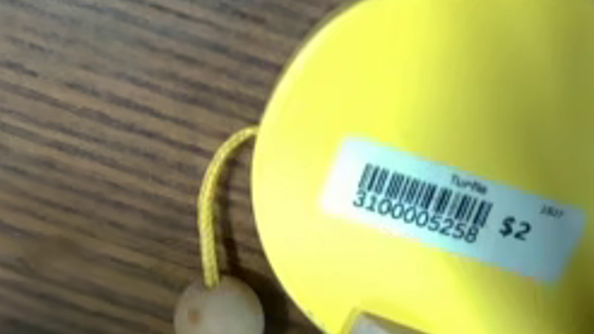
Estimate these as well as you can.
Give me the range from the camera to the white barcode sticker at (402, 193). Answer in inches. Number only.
3.5
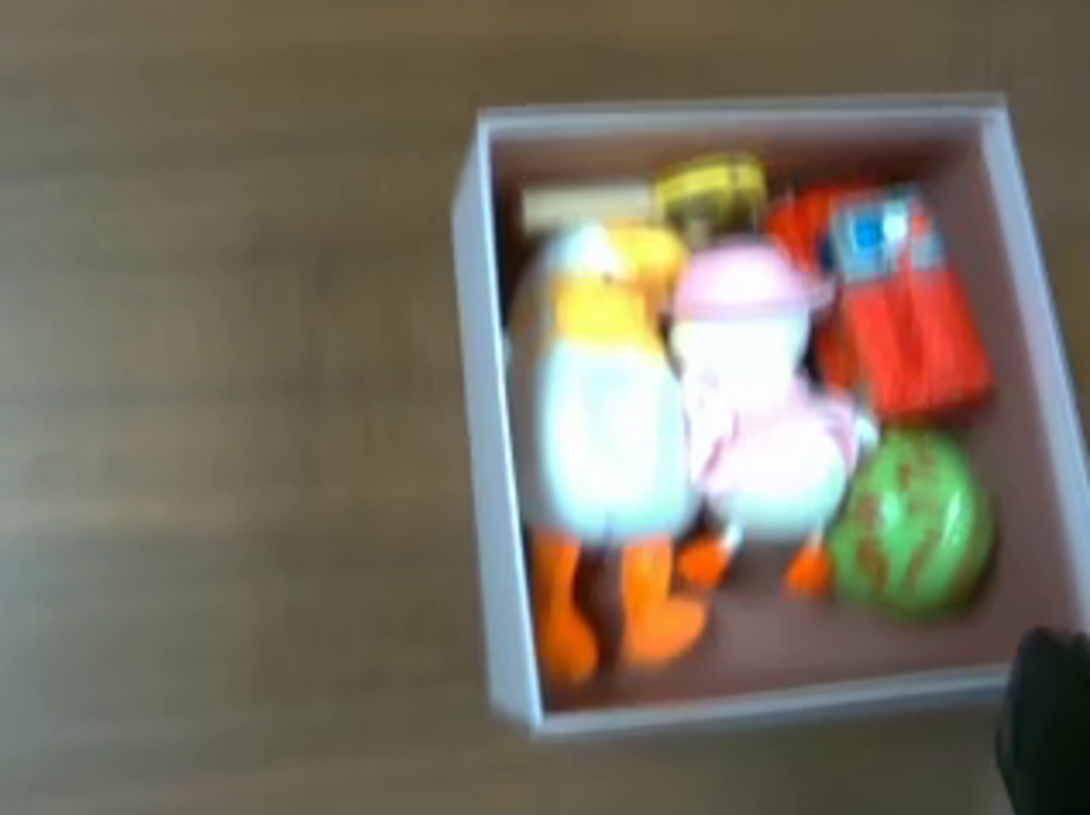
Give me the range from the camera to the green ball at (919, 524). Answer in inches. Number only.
14.9
